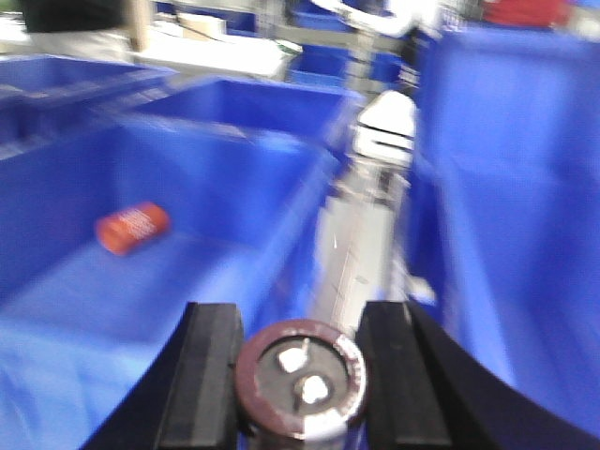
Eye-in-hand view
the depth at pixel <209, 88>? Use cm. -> In this image, the depth of pixel <209, 88> is roughly 92.9 centimeters.
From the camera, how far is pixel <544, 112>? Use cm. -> Pixel <544, 112> has a depth from the camera of 51.6 centimeters.
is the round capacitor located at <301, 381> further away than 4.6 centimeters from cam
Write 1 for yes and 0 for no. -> 1
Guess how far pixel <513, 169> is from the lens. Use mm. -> The depth of pixel <513, 169> is 546 millimeters.
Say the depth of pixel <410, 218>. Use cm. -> The estimated depth of pixel <410, 218> from the camera is 65.7 centimeters.
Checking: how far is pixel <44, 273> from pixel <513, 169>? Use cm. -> The segment joining pixel <44, 273> and pixel <513, 169> has a length of 55.5 centimeters.
